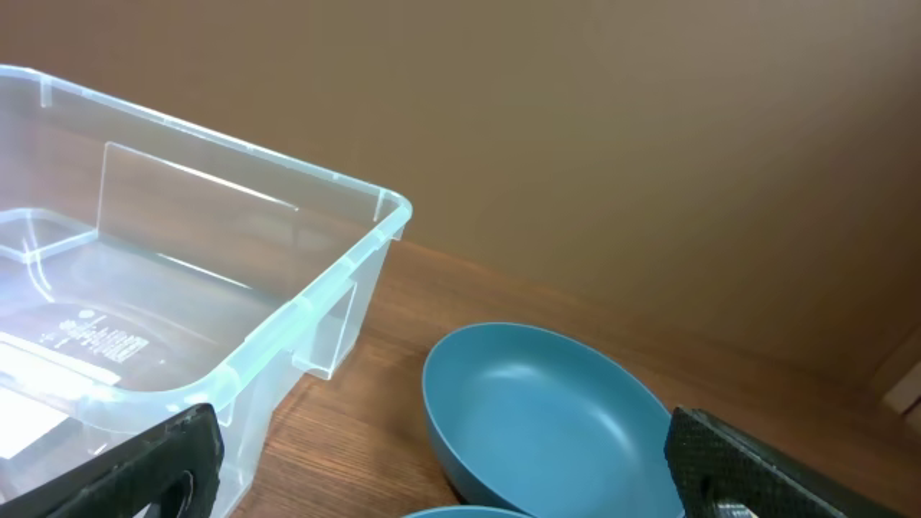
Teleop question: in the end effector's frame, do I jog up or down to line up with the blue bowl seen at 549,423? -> Down.
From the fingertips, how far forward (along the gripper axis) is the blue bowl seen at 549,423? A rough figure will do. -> 9 inches.
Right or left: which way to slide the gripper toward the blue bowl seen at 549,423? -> Right.
